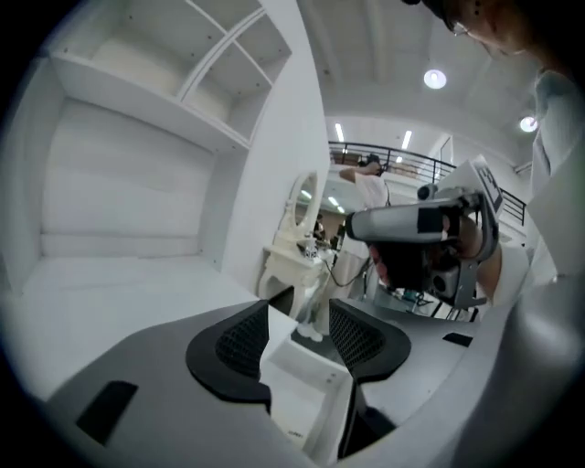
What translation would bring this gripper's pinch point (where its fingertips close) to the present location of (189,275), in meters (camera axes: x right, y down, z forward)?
(-0.395, 0.103, 0.314)

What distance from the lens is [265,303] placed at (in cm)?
8.5

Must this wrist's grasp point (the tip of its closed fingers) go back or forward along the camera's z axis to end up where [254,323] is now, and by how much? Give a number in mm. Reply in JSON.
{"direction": "back", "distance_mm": 39}

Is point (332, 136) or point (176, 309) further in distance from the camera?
point (332, 136)

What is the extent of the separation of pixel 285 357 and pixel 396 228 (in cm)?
45.5

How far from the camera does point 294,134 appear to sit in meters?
1.033

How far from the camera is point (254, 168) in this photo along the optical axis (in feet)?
2.624

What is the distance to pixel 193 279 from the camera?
1.355ft

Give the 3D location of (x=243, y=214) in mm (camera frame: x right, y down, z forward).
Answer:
(-327, -118, 837)

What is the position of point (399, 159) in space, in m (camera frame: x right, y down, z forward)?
(2.970, -2.101, 3.123)

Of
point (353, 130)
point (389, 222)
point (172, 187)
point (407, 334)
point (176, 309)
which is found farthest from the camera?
point (353, 130)

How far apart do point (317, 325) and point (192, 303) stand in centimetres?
120.8

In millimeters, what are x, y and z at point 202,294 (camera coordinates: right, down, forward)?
(-287, 191, 360)

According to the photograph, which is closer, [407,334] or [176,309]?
[407,334]

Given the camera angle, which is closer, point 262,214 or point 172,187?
point 172,187

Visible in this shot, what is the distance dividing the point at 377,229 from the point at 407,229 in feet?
0.076

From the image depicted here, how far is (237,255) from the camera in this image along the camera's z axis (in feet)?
2.875

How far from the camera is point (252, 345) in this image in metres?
0.069

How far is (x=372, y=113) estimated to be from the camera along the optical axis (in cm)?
318.2

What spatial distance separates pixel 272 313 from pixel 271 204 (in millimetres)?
825

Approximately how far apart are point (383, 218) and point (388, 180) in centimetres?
387.4

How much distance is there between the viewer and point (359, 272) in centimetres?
105.3

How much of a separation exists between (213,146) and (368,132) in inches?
212.20

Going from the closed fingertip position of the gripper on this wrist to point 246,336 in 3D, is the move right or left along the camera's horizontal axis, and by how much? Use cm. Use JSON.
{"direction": "left", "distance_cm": 3.5}

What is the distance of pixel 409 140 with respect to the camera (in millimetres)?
3362

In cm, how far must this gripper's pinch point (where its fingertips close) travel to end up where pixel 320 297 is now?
124.5

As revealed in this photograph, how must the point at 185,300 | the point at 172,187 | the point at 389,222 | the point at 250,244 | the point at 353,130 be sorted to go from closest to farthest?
the point at 389,222 → the point at 185,300 → the point at 172,187 → the point at 250,244 → the point at 353,130
